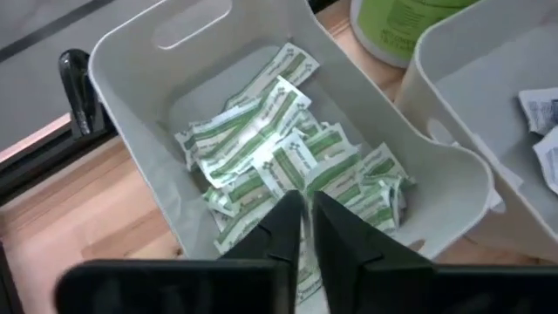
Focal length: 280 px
sideways + vertical offset from gripper axis to the white packet seen at <537, 99>
right by 18.1 centimeters, up by 2.6 centimeters

How far left or right of the fingertips is the green-white strip packet seen at <283, 167>?
left by 0.9 centimeters

Teleop check — nudging the hand 2.6 centimeters forward, would it still be short of the green-white strip packet seen at <283, 167>? (Y/N)
Y

how far till the fingertips are even with the white packet seen at <537, 99>
11.5 centimeters

